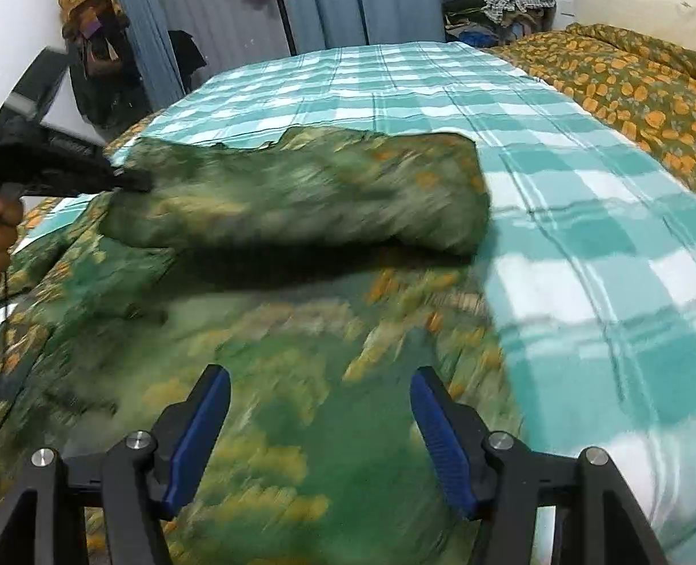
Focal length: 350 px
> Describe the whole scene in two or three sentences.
A green camouflage-patterned piece of cloth or clothing is spread out on a bed with a teal and white checked sheet, and part of it is lifted or folded over. A black gripper tool reaches in from the left near the fabric, and two dark gripper fingers with blue pads show at the bottom. Curtains and hanging items are in the background.
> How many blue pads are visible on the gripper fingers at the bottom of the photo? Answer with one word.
Two
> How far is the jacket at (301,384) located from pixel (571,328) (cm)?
Around 19.2 centimeters.
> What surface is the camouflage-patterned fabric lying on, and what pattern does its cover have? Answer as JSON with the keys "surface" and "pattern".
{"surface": "bed", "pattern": "teal and white checks"}
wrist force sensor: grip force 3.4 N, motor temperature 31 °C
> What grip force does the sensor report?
The sensor reports a grip force of 3.4 N.
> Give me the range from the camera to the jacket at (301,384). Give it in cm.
Around 18.9 centimeters.
